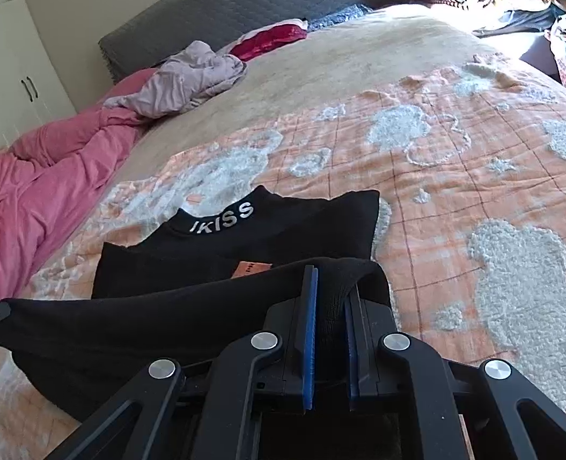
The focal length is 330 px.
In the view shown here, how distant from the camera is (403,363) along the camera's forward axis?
7.0 centimetres

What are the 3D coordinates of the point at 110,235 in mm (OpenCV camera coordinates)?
(-302, 16, 519)

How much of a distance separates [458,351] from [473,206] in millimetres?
148

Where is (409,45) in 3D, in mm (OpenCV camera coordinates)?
(317, -474, 710)

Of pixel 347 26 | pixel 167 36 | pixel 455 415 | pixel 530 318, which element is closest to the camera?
pixel 455 415

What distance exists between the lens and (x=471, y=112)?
38.1 centimetres

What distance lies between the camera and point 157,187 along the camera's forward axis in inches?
25.08

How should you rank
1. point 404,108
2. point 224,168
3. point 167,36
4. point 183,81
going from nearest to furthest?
point 404,108
point 224,168
point 183,81
point 167,36

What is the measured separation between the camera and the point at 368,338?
83mm

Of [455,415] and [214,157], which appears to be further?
[214,157]

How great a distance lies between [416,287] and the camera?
0.239 metres

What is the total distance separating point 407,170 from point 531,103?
0.221m

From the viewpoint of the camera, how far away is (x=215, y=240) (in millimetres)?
393

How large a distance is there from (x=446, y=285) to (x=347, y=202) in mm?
132

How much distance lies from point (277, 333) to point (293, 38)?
5.342 ft

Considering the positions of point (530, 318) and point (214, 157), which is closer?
point (530, 318)

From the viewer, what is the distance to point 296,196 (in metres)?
0.406

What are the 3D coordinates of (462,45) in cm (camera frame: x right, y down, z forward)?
(40.6, -42.3, 59.1)

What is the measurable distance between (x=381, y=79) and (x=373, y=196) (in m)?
0.414

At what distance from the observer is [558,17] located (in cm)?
80.2

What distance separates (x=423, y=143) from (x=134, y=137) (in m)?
1.099

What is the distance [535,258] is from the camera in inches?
7.79

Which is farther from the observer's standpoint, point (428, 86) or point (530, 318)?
point (428, 86)
